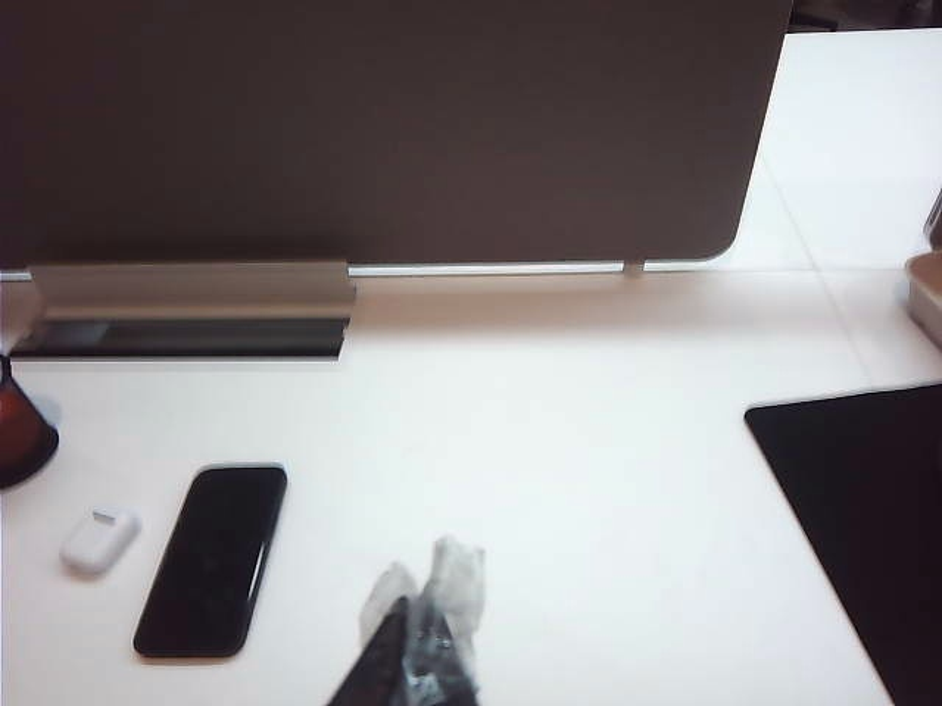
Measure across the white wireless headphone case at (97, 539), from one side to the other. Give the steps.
Actual span ≈ 4.6 cm
Edge pixels: (79, 524), (120, 558)
Span in pixels = √((120 - 79)² + (558 - 524)²) = 53 px
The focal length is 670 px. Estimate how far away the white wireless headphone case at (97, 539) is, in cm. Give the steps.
Depth = focal length · actual span / span in pixels = 670 · 4.6 / 53 = 58.2 cm
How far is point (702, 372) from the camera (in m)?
0.666
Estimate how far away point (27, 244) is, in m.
0.786
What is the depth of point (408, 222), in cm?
73.4
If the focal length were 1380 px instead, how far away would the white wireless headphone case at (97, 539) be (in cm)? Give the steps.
Depth = focal length · actual span / span in pixels = 1380 · 4.6 / 53 = 119.8 cm
